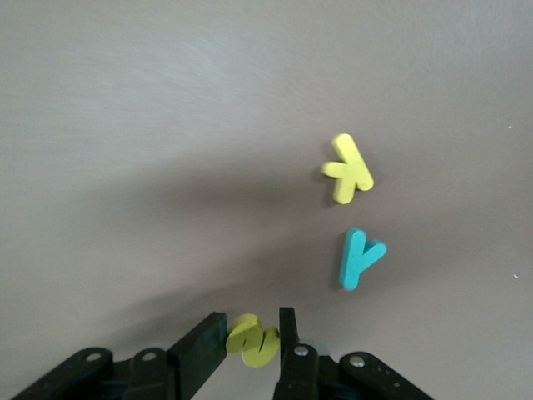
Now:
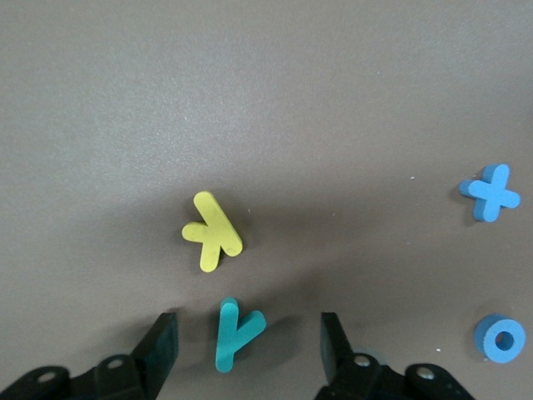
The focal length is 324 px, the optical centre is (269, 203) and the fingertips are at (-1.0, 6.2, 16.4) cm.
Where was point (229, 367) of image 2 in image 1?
[354, 285]
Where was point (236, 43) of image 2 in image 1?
out of view
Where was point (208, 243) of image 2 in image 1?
[346, 179]
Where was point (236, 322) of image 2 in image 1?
[362, 247]
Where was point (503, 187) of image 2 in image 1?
out of view
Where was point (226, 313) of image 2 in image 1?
[356, 239]
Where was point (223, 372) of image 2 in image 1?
[349, 289]
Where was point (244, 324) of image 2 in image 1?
[368, 250]
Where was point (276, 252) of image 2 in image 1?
[395, 189]
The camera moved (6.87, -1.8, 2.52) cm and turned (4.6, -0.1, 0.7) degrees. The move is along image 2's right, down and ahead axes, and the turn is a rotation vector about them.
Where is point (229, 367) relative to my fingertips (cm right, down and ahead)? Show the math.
Same point in image 1: (354, 285)
Lens distortion: small
Corrected for the turn = (354, 285) rotated by (-4.6, 0.1, -0.7) degrees = (358, 312)
Parallax in x = 358 - 229 = 129 px
Pixels from centre = 358 - 269 = 89 px
Depth = (focal length * move right - pixels from centre * move ahead) / parallax = (324 * 6.87 - 89 * 2.52) / 129 = (2225.88 - 224.28) / 129 = 2001.6 / 129 = 15.5 cm
Right of the camera = (x - centre x) * depth / focal length = (229 - 269) * 15.5 / 324 = -1.9 cm
Down from the camera = (y - centre y) * depth / focal length = (367 - 203) * 15.5 / 324 = 7.8 cm
Offset = (right, down, depth) - fingertips = (-1.9, 7.8, 15.5) - (-1.0, 6.2, 16.4) = (-0.9, 1.6, -0.9) cm
Would closing now pinch that exact spot? maybe
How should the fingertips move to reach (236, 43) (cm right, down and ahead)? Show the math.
Same point in image 1: out of view, so can't triangulate
Estimated depth ≈ 14.7 cm
Right of the camera = (x - centre x) * depth / focal length = (236 - 269) * 14.7 / 324 = -1.5 cm
Down from the camera = (y - centre y) * depth / focal length = (43 - 203) * 14.7 / 324 = -7.3 cm
Offset = (right, down, depth) - fingertips = (-1.5, -7.3, 14.7) - (-1.0, 6.2, 16.4) = (-0.5, -13.5, -1.7) cm
Would closing now pinch that exact spot? no
